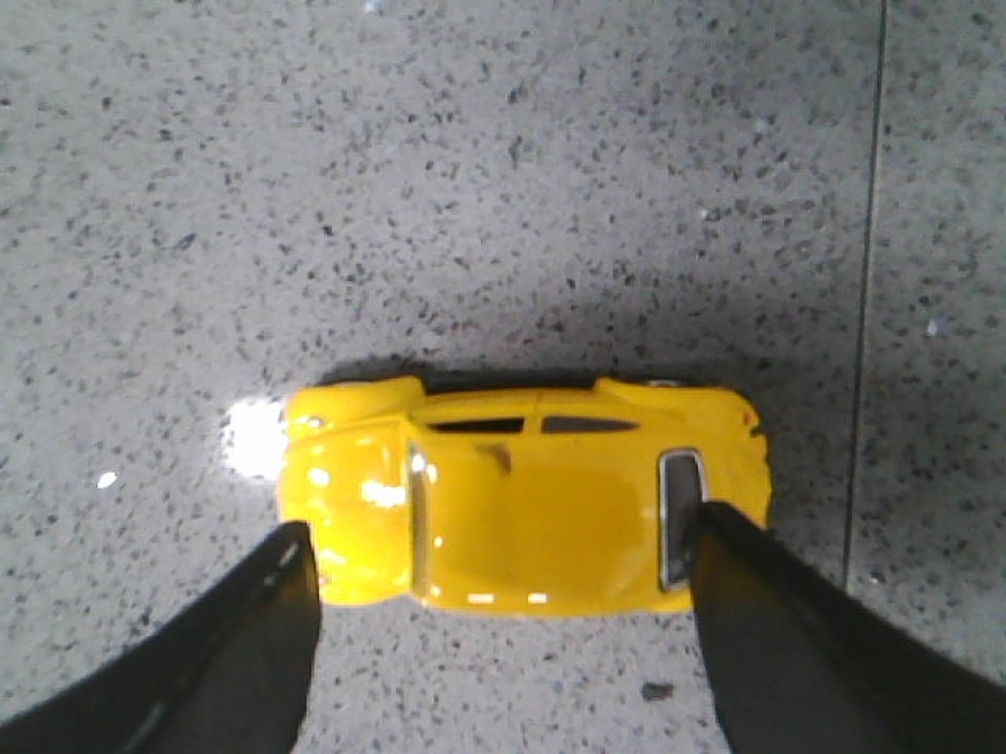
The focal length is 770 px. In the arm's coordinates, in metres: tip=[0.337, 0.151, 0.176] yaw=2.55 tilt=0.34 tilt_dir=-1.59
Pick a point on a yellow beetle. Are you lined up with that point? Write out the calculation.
Yellow beetle: at (528, 501)
Going straight down, the gripper lands at: (543, 521)
Error right in the image: about -0.003 m
Error up in the image: about 0.003 m
Image right, in the arm's axes = (cos(yaw), sin(yaw)) = (cos(2.55), sin(2.55)) = (-0.830, 0.558)
Image up, in the arm's axes = (-sin(yaw), cos(yaw)) = (-0.558, -0.830)
Move = error right * image right + error up * image up = -0.003 * (-0.830, 0.558) + 0.003 * (-0.558, -0.830) = (0.001, -0.004) m
Target = tip + move = (0.337, 0.151) + (0.001, -0.004) = (0.338, 0.147) m
Distance to move = sqrt(0.001^2 + (-0.004)^2) = 0.004 m
Lined up (within 0.02 m)? 0.004 < 0.02, so yes
